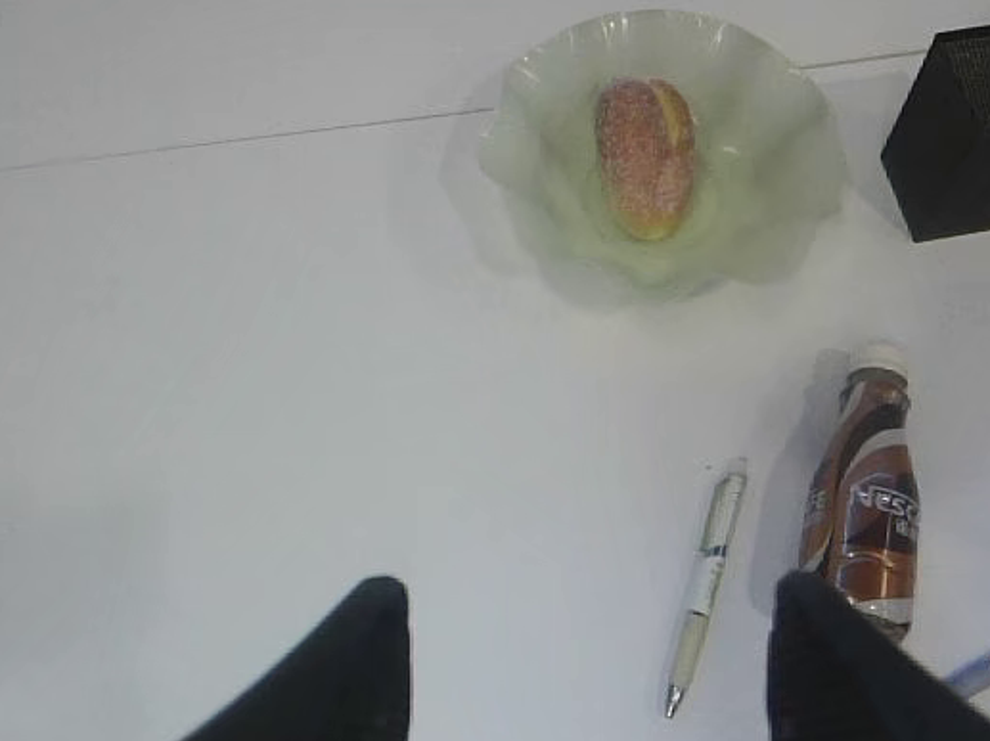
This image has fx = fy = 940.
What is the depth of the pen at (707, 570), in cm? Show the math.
Actual span: about 14.9 cm
Edge pixels: (670, 717), (737, 458)
Apparent span = sqrt((737 - 670)^2 + (717 - 458)^2) = 268 px
Depth = focal length * actual span / apparent span = 940 * 14.9 / 268 = 52.3 cm
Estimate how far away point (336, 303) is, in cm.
58.9
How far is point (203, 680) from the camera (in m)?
0.497
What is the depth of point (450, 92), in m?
0.659
